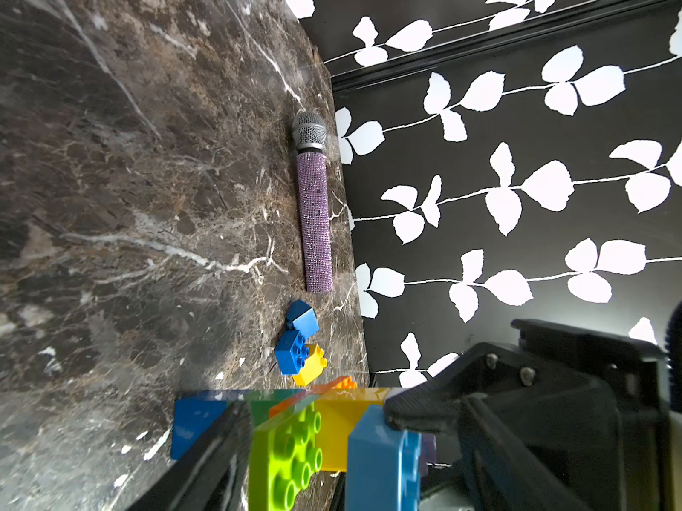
> Printing this photo line by line beginning at the top, would the green toy block seen at [285, 455] start printing later than the glittery pink microphone?
yes
> If the green toy block seen at [285, 455] and the glittery pink microphone were towed in a line straight toward the camera, would the glittery pink microphone be in front?
no
> To push the glittery pink microphone away from the gripper, which side of it should your hand go on, left or right, as seen from the camera?
right
